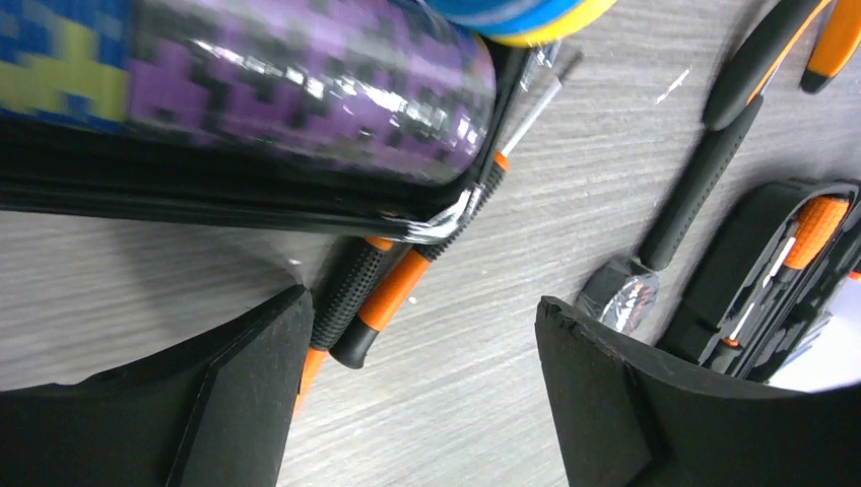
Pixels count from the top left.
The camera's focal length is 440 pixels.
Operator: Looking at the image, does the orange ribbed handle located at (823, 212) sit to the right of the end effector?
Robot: Yes.
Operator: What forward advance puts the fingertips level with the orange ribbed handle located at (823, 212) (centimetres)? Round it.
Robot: ~16 cm.
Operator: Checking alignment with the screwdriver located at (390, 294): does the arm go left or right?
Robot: Left.
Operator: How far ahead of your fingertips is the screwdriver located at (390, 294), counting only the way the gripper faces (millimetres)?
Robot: ~7 mm.
